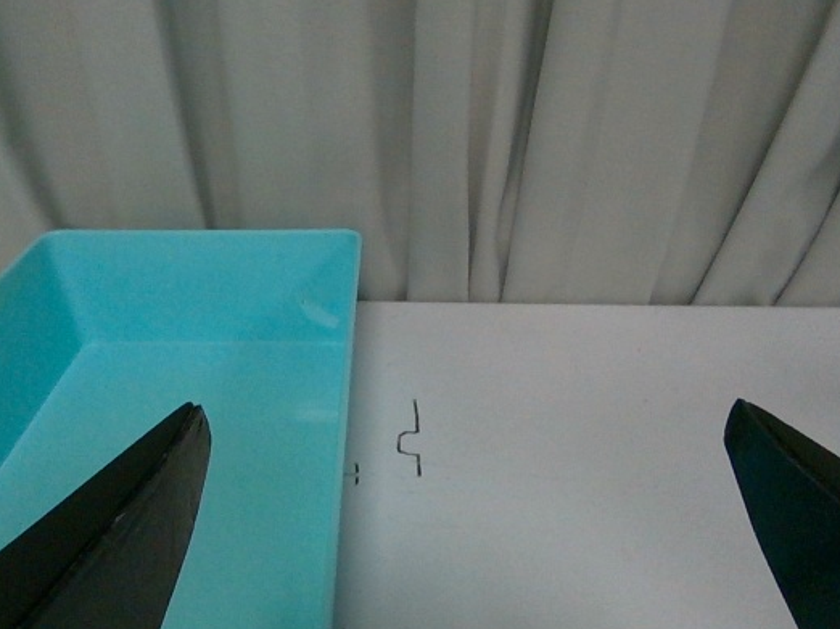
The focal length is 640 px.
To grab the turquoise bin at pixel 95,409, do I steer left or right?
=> Left.
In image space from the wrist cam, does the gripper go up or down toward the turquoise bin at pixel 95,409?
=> Down.
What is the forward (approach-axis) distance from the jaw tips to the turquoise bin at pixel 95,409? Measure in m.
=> 0.272 m.
